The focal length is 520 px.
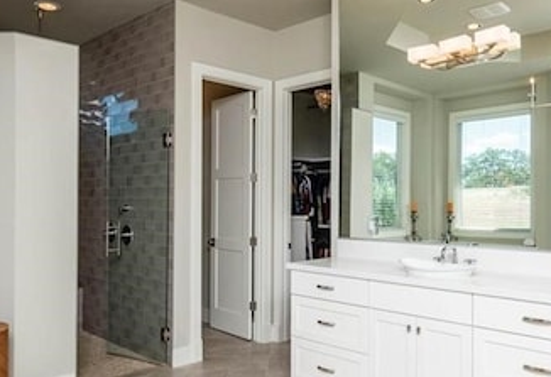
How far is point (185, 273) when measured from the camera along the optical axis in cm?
405

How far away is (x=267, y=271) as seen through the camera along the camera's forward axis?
4.57 m

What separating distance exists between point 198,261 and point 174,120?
1123mm

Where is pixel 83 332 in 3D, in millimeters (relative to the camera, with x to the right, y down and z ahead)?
(-1873, 1423, 5161)

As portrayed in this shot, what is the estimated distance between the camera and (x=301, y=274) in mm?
3260

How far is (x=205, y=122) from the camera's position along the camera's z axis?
5351mm

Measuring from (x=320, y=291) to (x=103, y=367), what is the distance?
1967mm

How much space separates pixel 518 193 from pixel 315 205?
285cm

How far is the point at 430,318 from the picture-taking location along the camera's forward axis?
2.57 meters

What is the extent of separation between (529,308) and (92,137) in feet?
14.2

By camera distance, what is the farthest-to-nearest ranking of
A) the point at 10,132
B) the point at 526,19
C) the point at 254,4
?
the point at 254,4
the point at 10,132
the point at 526,19

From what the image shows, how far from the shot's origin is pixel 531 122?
2687 millimetres

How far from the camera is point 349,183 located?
12.1 feet

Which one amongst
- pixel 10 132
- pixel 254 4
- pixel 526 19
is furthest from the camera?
pixel 254 4

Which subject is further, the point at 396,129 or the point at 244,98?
the point at 244,98

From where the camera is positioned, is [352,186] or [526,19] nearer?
[526,19]

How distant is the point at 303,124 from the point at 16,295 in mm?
3930

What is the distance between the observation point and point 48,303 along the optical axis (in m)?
3.33

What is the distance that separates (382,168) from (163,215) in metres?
1.77

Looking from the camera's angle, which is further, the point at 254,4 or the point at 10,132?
the point at 254,4

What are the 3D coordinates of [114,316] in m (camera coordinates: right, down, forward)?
(-1.42, 1.15, 4.64)

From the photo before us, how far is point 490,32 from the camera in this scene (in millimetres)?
2855

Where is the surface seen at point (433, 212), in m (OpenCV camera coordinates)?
(0.98, 0.15, 3.12)
